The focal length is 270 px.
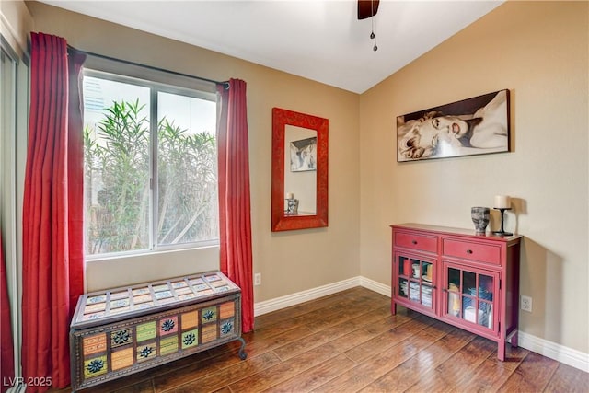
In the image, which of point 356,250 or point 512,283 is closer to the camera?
point 512,283

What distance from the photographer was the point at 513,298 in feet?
7.05

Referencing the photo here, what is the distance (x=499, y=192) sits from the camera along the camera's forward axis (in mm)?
2305

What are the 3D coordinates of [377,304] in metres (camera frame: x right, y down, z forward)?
(0.90, 1.17, 2.97)

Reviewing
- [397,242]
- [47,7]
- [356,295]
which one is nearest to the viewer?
[47,7]

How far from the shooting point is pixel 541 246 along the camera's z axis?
2.10m

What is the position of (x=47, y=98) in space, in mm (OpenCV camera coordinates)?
(-1507, -600, 1673)

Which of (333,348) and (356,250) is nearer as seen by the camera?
(333,348)

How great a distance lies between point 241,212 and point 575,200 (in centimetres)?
249

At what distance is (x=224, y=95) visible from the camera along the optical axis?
2375 millimetres

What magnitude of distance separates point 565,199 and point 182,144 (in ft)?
9.73

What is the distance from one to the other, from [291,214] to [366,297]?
132 centimetres

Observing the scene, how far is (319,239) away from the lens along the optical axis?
3141 mm

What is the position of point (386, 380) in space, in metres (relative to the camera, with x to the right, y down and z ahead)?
(0.60, 1.20, 1.79)

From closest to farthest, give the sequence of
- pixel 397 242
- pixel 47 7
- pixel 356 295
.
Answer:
pixel 47 7, pixel 397 242, pixel 356 295

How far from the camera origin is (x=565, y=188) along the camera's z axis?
6.49ft

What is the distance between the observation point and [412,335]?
2.34m

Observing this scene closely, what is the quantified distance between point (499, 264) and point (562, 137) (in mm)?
1024

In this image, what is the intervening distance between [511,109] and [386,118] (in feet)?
3.93

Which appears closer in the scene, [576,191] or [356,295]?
[576,191]

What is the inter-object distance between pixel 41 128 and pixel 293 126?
77.3 inches

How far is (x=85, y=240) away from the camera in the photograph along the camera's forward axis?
1.94 meters

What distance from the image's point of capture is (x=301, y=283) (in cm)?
300
